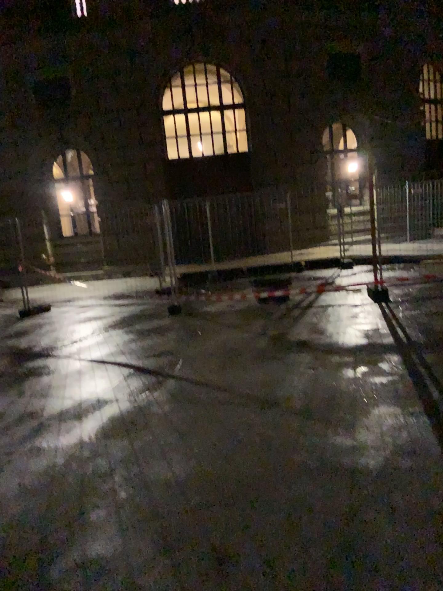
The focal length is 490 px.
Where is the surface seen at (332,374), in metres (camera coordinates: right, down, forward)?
(1.05, 0.80, 4.63)

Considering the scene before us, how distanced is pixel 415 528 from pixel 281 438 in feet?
3.89

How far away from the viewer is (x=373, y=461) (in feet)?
9.39

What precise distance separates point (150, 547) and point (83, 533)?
40 centimetres

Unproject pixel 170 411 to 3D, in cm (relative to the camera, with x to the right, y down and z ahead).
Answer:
(-40, 99, 399)

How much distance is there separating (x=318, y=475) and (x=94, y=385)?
2732 millimetres

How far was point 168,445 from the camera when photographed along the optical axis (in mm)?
3350

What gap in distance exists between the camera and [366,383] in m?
4.30

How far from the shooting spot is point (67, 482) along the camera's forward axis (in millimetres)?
2977

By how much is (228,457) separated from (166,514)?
0.68 metres

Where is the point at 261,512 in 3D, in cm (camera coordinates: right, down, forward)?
(20, 112, 246)

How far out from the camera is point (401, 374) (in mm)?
4438

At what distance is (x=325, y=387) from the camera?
427 cm

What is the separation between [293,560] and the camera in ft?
6.81

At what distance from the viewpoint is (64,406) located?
434 cm

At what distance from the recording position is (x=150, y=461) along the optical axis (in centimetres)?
313
